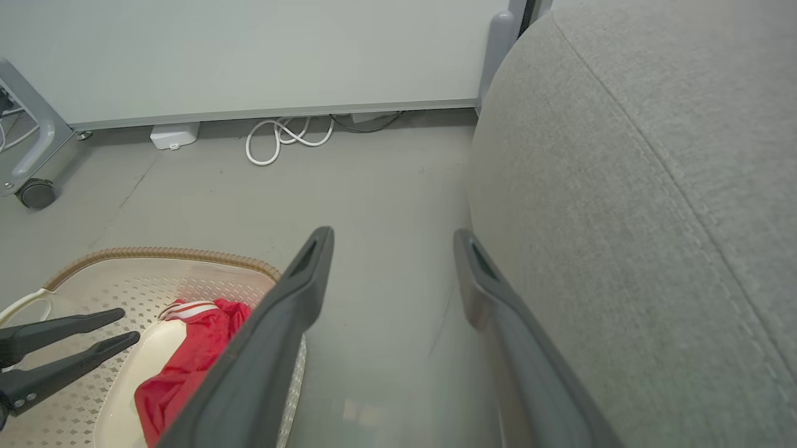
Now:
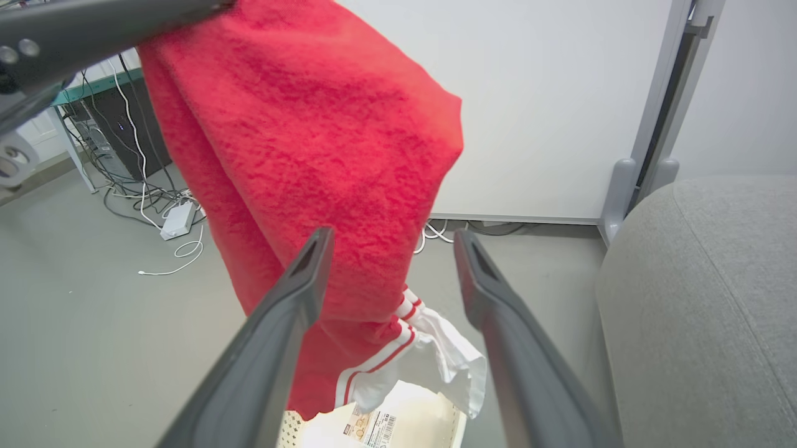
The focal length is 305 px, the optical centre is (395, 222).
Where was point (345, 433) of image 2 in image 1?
hidden
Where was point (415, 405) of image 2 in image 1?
hidden
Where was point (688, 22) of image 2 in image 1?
out of view
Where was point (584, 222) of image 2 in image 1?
[461, 104]
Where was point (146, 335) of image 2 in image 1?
out of view
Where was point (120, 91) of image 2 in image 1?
out of view
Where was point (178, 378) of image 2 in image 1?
out of view
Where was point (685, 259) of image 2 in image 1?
[567, 95]
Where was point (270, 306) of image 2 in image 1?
on the gripper
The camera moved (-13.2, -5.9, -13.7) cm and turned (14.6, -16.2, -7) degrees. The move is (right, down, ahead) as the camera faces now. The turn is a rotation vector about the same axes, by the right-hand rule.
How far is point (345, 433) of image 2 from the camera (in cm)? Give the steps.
Match in image 1: hidden, so can't triangulate
Depth ≈ 50.4 cm
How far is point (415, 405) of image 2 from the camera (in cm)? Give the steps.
Match in image 1: hidden, so can't triangulate
Depth ≈ 52.4 cm
